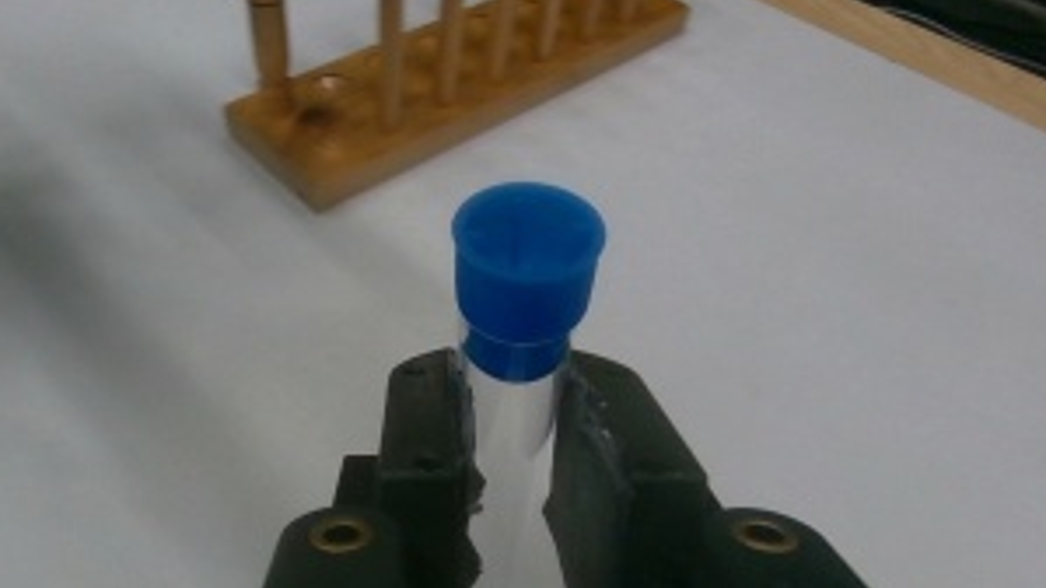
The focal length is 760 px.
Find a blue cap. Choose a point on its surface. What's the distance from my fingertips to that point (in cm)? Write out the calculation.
Where the fingertips would meet: pixel (492, 422), depth ≈ 11.2 cm
Blue cap: pixel (529, 229), depth ≈ 7.5 cm
Ahead = object depth - fingertip depth = 7.5 - 11.2 = -3.7 cm
Right of the fingertips ≈ 0.1 cm
Down from the fingertips ≈ -2.1 cm
Straight-line distance = √(ahead² + right² + down²) = √((-3.7)² + 0.1² + (-2.1)²) = 4.3 cm
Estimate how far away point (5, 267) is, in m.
0.276
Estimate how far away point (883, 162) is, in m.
0.344
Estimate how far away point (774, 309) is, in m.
0.283
